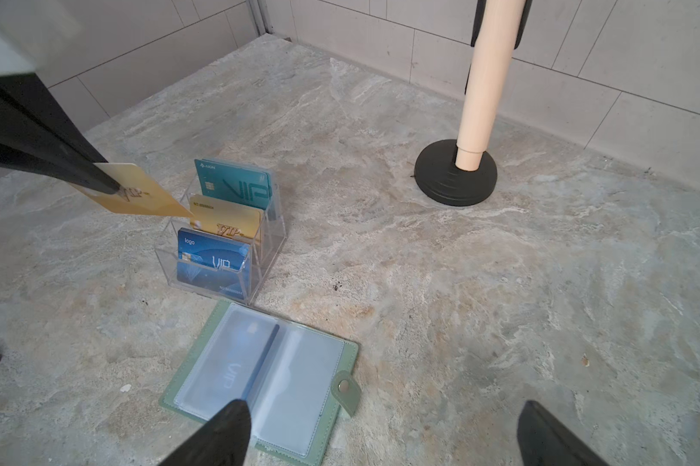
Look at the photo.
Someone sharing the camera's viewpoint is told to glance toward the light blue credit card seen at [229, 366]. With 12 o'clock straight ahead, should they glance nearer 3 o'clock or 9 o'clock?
9 o'clock
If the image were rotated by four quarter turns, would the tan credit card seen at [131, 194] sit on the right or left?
Left
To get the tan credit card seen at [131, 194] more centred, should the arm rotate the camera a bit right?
No
